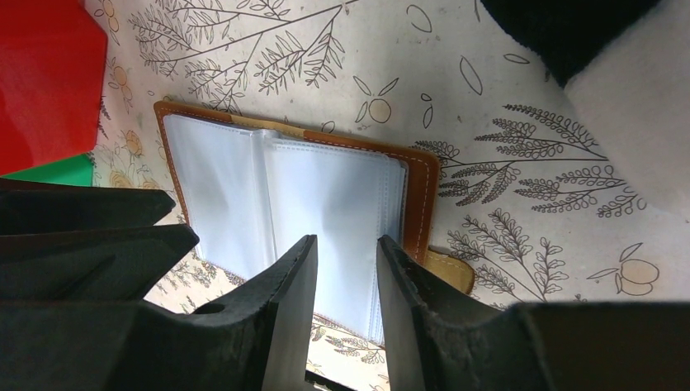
**Question:** Quick one: depth of the point at [295, 118]? Tell me briefly.
**Answer:** Approximately 0.157 m.

**Question:** Tell me the distance between the camera and the point at [469, 159]. Tell me briefly.
**Answer:** 0.123 m.

**Question:** Which is the far one, the point at [30, 283] or the point at [56, 17]? Tell me briefly.
**Answer:** The point at [56, 17], I'd say.

**Question:** Camera-to-point at [181, 195] range? Tell me briefly.
**Answer:** 0.221 m.

**Question:** How far is the point at [303, 32] from me, looking through this camera? Tell me briefly.
**Answer:** 0.138 m.

**Question:** The point at [549, 240] is less than 0.09 m from camera, true? Write 1 for yes and 0 for no.
**Answer:** 0

